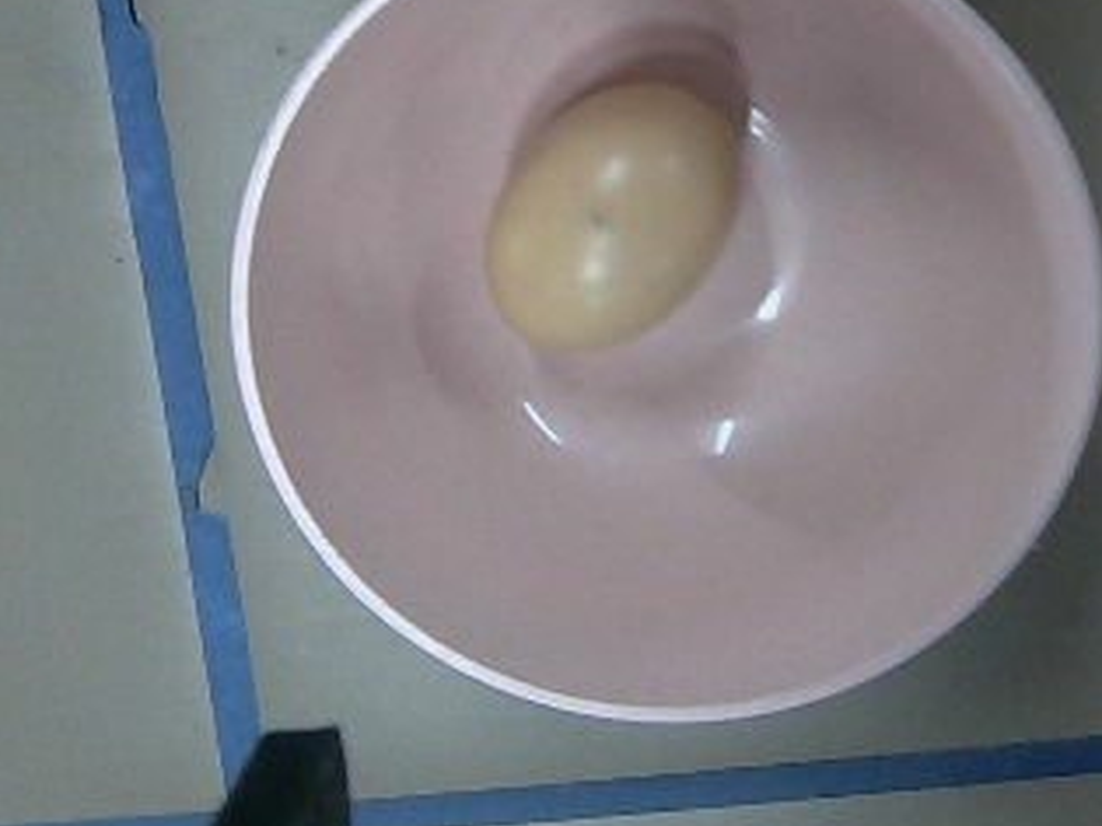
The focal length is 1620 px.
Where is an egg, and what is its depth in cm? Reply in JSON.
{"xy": [613, 215], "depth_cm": 31.0}
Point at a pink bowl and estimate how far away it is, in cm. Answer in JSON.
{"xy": [722, 512], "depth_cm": 32.6}
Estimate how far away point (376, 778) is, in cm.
37.5
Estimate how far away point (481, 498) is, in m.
0.318
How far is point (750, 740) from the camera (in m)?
0.376
